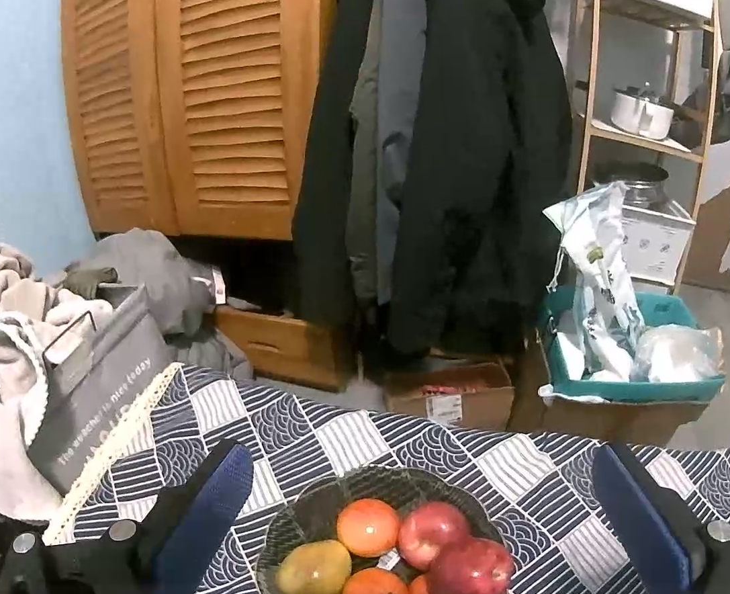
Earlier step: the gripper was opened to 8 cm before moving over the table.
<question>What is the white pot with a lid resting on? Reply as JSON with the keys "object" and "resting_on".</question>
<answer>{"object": "white pot", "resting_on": "shelf"}</answer>
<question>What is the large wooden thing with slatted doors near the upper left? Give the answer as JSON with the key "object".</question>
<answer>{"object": "cabinet"}</answer>
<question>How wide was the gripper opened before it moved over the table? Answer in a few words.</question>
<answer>8 cm</answer>
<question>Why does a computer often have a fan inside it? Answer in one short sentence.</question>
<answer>The fan moves air to keep the parts from overheating.</answer>
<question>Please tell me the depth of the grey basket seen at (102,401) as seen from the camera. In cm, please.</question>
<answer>50.2</answer>
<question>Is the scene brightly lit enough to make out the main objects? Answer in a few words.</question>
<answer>Yes, bright enough</answer>
